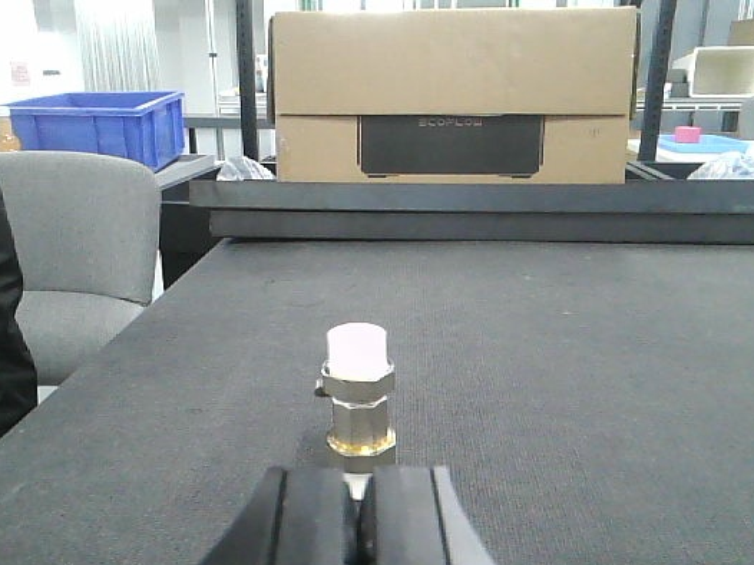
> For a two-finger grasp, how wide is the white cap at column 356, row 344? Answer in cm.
3.2 cm
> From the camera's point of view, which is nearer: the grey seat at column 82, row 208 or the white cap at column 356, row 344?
The white cap
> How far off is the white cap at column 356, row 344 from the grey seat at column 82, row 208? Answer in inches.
34.8 in
